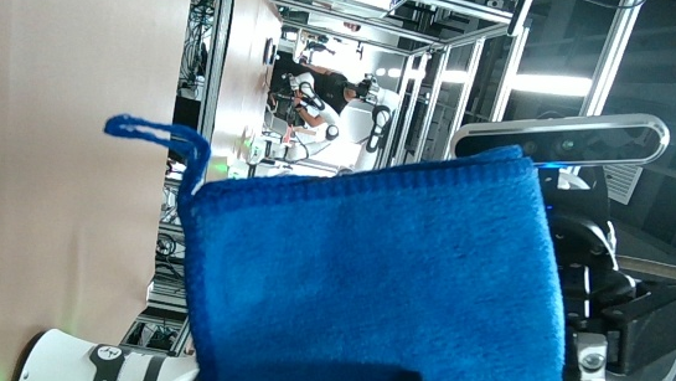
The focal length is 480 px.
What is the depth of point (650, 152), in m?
0.253
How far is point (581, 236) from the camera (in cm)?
26.6
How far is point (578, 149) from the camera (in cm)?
26.0
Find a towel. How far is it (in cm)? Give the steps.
Location: (328, 286)
Edge pixels: (192, 334), (545, 229)
Size in pixels = √((545 - 192)² + (334 - 229)²) = 368 px
Actual size ≈ 10.7 cm
Depth = focal length × actual size / size in pixels = 480 × 10.7 / 368 = 14.0 cm
